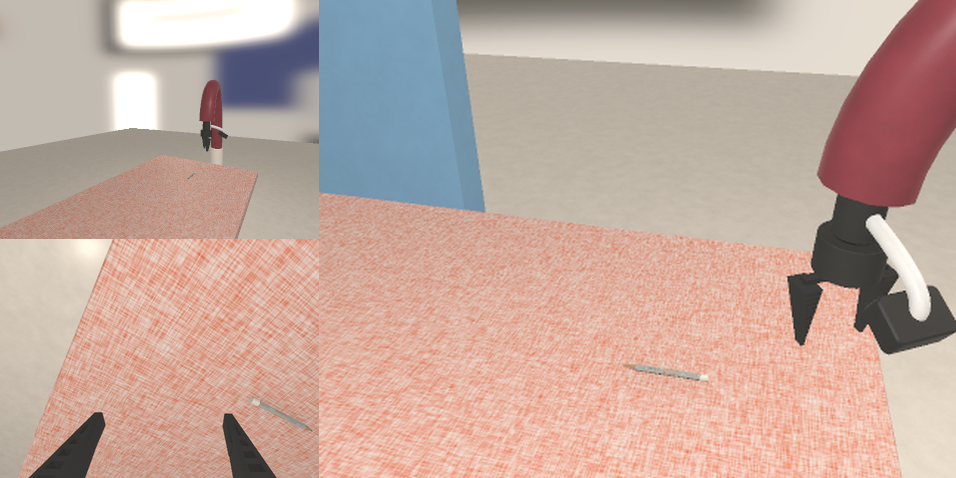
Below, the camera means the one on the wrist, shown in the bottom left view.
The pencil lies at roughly twenty-three centimetres from the camera.
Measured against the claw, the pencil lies right.
